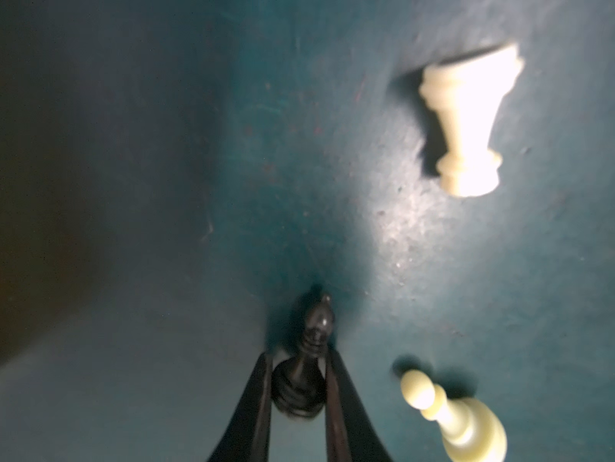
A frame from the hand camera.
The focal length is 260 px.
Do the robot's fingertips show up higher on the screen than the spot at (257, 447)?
yes

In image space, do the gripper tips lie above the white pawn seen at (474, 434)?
yes

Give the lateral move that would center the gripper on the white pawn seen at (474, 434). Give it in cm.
5.9 to the right

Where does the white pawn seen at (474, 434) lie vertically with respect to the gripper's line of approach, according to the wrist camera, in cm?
1.0 down

